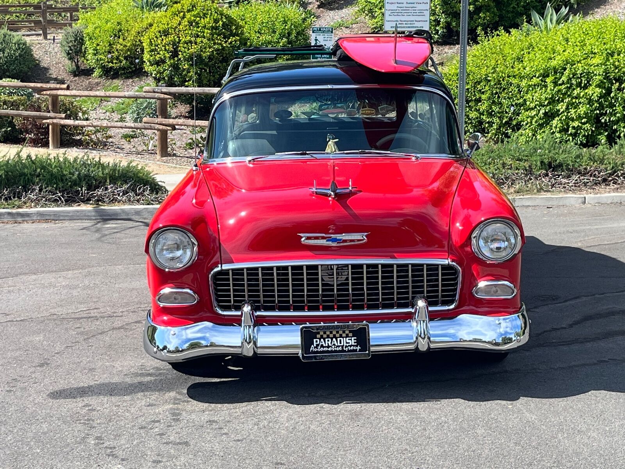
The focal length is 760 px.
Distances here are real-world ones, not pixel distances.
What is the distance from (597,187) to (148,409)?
814 centimetres

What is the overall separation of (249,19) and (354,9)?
6702 millimetres

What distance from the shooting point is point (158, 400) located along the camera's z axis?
4340 millimetres

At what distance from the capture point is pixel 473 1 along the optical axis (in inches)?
828

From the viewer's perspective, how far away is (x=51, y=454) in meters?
3.69

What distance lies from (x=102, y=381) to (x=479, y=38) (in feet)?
43.6

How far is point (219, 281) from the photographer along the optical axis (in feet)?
13.8

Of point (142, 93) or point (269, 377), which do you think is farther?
point (142, 93)

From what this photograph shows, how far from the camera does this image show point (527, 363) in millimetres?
4777

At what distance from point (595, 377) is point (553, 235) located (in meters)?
3.96

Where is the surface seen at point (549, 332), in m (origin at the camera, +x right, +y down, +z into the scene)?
(1.67, 0.69, 5.35)

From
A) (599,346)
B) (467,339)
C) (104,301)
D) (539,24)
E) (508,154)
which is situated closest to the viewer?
(467,339)

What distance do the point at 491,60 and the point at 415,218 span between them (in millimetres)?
9383

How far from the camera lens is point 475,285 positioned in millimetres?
4211

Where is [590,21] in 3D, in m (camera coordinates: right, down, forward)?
(5.18, -3.97, 14.13)

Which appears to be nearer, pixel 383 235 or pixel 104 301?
pixel 383 235

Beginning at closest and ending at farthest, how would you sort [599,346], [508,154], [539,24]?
1. [599,346]
2. [508,154]
3. [539,24]

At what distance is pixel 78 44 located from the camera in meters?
24.8

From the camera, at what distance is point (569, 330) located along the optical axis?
17.7 ft

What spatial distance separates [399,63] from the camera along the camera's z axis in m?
5.59

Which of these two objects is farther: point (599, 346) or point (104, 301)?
point (104, 301)

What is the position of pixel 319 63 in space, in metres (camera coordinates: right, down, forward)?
(0.06, -1.37, 6.11)

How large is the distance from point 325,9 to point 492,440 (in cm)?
2638
